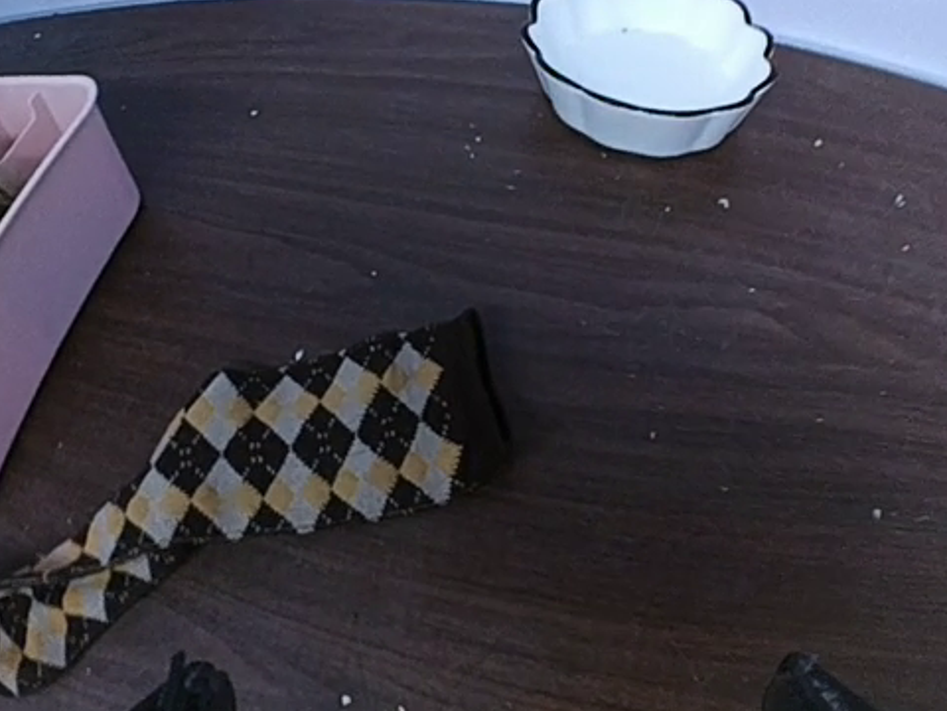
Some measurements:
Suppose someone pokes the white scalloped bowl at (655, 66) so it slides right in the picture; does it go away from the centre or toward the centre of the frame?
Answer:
Away from the centre
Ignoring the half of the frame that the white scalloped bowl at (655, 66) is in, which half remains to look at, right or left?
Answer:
Left
